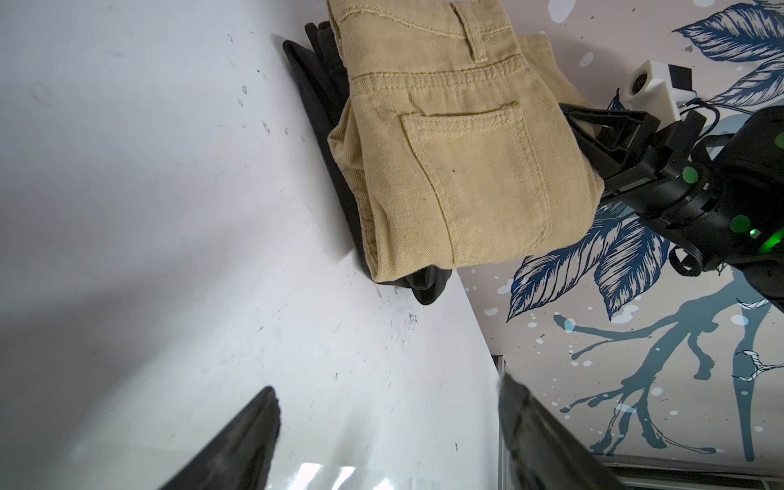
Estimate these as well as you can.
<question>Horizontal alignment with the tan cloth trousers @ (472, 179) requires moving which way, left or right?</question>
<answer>right</answer>
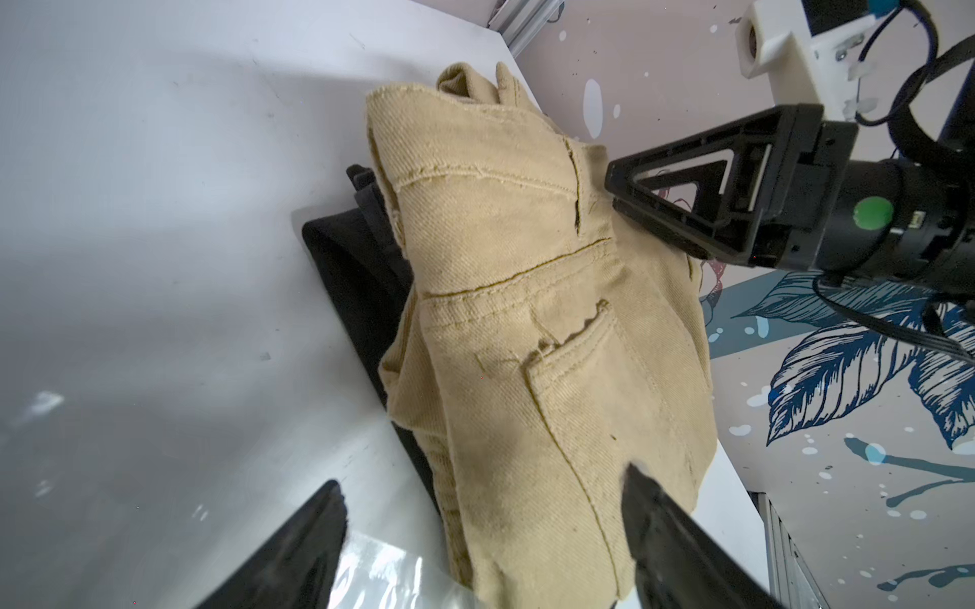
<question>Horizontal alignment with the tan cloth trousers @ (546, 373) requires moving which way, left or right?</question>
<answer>right</answer>
